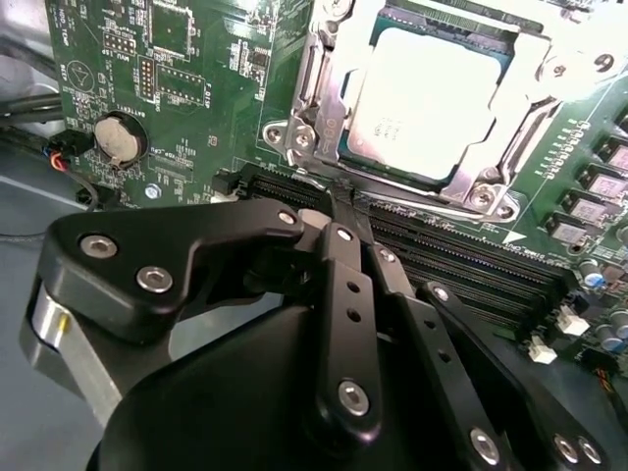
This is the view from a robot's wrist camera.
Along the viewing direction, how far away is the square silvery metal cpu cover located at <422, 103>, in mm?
126
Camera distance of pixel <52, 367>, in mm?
78
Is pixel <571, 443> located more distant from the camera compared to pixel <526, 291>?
no
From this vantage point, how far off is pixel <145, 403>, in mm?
55
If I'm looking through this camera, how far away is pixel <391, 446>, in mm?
65
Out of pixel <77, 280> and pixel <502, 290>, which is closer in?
pixel <77, 280>
